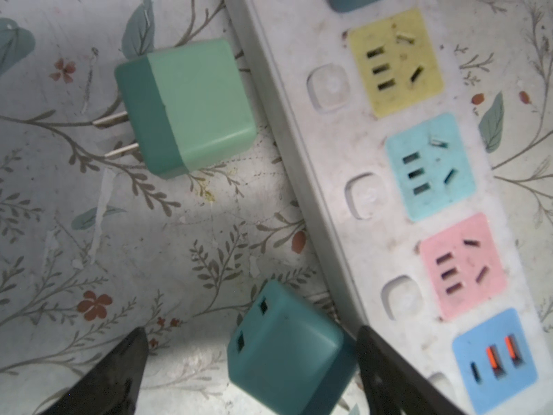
Query: Tell me which is farther from the gripper's fingertips, the teal plug at x=285, y=355 or the pink socket.
Result: the pink socket
Query: Seen in the photo, is the strip positioned left or right of the pink socket?
Result: left
Query: Tell me if the fingertips are on the left or right side of the green plug at x=192, y=107 as seen in the image.
Result: right
Query: Is it true that advancing the gripper 60 mm would make its fingertips overshoot the strip?
Result: yes
Query: Within the camera frame, is the strip situated up or down from the pink socket?
Result: up
